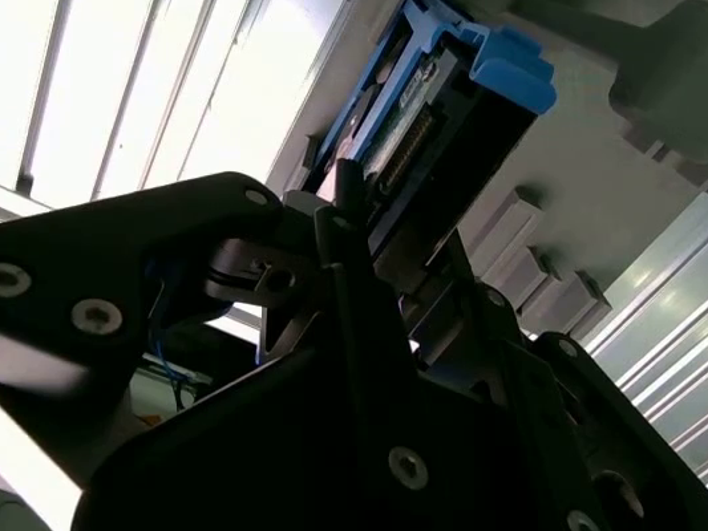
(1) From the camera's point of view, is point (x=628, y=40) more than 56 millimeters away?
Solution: yes
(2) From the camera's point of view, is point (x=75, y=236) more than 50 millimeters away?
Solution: yes
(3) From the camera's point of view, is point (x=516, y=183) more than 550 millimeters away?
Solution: no
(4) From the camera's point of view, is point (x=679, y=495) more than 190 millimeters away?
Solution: no
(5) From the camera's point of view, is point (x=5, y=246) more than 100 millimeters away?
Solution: no
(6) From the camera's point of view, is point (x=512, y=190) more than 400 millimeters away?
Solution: no
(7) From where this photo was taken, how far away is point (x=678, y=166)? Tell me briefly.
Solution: Approximately 271 millimeters.
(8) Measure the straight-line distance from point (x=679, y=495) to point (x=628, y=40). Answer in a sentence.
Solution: It's about 106 millimeters.
